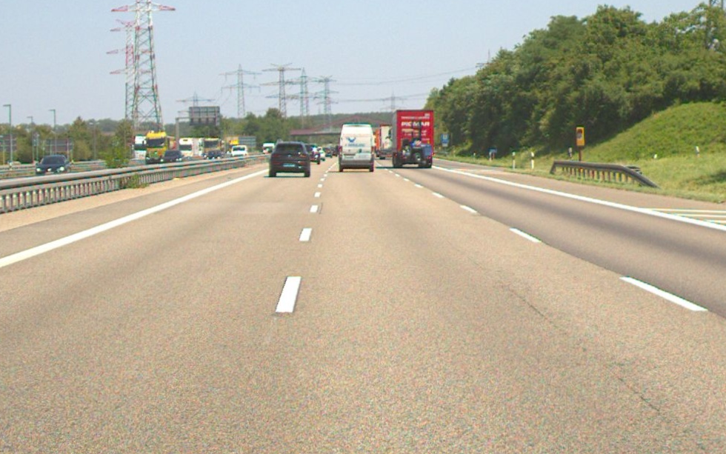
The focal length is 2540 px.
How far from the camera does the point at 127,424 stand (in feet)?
44.9

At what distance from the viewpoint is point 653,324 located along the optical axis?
21225 millimetres

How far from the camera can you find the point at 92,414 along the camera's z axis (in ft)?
46.3

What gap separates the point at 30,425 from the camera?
13.6 m

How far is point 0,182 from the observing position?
2068 inches

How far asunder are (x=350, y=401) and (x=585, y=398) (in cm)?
141

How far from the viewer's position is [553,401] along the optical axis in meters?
14.9

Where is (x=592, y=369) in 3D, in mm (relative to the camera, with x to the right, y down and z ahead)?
(1522, 942, 16866)

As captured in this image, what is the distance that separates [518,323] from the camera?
20816 millimetres

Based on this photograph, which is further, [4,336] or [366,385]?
[4,336]

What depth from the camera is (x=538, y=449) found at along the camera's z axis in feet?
41.2

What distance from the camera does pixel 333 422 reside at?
45.0 ft

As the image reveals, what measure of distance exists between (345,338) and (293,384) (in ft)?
12.3

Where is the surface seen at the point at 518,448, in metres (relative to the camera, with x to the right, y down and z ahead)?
(0.77, 1.09, 12.60)

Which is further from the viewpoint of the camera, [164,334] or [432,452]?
[164,334]

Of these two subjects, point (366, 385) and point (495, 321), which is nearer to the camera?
point (366, 385)

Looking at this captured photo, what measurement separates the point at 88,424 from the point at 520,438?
236 centimetres

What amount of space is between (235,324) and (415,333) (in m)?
1.63

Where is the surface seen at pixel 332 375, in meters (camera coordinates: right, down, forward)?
(-0.19, 0.96, 16.57)

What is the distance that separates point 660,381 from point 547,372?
35.2 inches

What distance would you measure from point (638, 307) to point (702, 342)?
3.80 metres

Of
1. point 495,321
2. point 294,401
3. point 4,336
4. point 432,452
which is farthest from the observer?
point 495,321

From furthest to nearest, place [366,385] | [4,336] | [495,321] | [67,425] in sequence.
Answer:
[495,321], [4,336], [366,385], [67,425]
